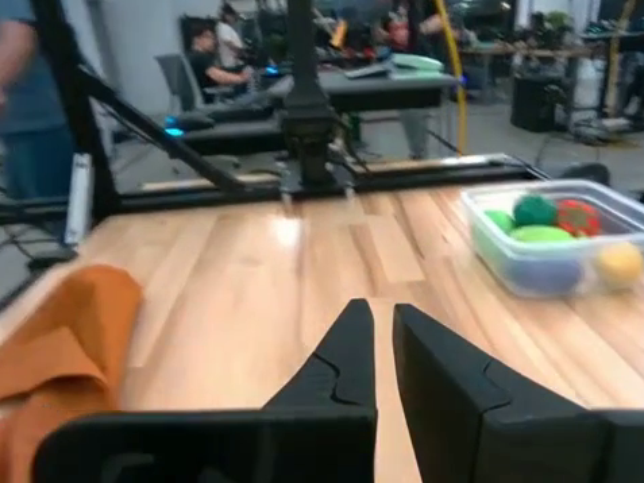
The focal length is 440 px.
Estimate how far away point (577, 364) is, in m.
0.348
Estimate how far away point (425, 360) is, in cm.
7.7
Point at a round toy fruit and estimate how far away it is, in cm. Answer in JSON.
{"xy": [533, 211], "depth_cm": 49.0}
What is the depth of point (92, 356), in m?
0.369
